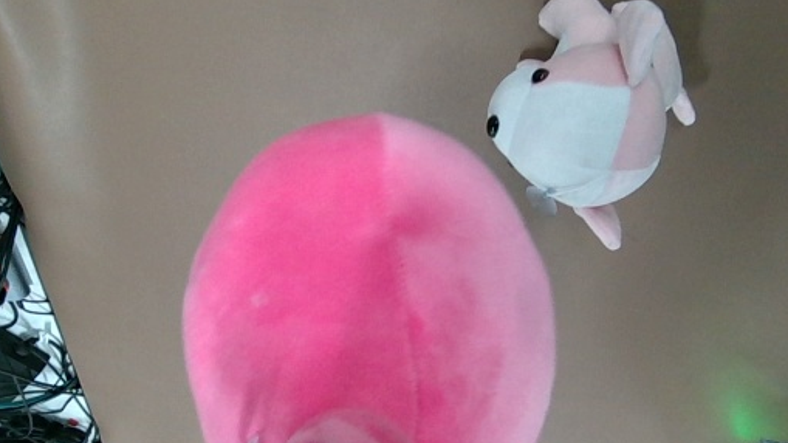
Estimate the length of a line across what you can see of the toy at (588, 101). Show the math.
Real size ~ 10.6 cm
Endpoints: (520, 62), (661, 143)
Size in pixels = sqrt((661 - 520)**2 + (143 - 62)**2) = 163 px
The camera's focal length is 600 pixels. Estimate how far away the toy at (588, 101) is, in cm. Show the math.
Depth = focal length * real size / size in pixels = 600 * 10.6 / 163 = 39.0 cm
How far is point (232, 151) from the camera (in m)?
0.597
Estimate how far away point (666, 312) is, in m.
0.662
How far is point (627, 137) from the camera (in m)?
0.363
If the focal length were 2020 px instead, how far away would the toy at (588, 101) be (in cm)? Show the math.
Depth = focal length * real size / size in pixels = 2020 * 10.6 / 163 = 131.4 cm
